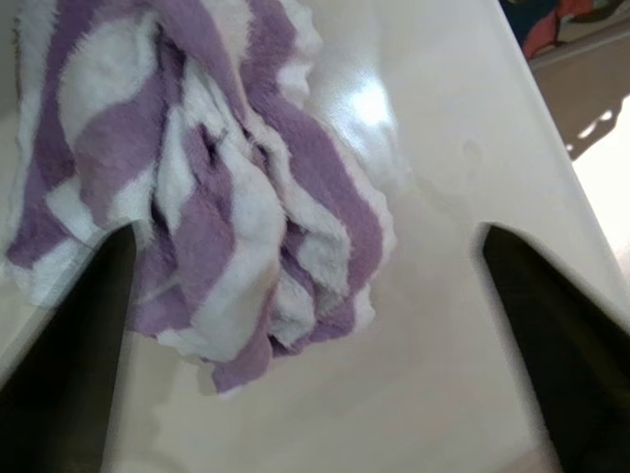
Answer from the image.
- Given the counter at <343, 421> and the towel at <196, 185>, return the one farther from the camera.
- The counter.
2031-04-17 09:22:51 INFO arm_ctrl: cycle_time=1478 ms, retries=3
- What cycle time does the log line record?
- 1478 ms
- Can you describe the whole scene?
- A crumpled, fuzzy purple and white cloth lies on a glossy, pale surface that reflects a bright light. Two dark, blurry gripper fingers reach in from the lower left and right. Past the surface's edge at the upper right, there is a bit of something multicoloured and a patch of bright light.
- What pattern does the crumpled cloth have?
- It has wavy purple and white stripes.
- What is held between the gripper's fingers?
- Nothing; the gripper looks open.
